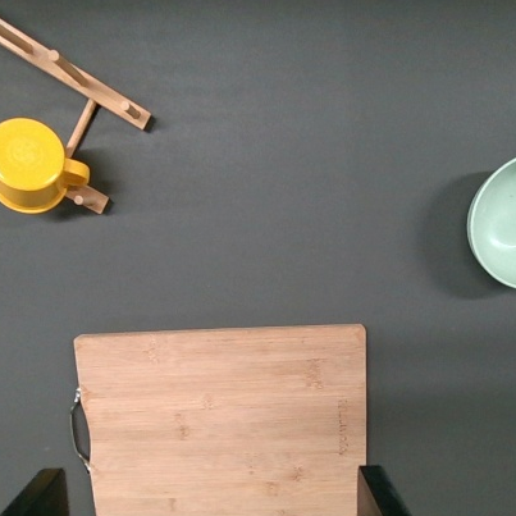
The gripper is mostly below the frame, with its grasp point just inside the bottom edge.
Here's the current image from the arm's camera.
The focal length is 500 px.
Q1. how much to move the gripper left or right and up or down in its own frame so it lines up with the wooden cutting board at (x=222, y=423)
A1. 1.8 cm left, 10.4 cm down

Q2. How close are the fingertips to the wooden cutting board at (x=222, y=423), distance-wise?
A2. approx 42.1 cm

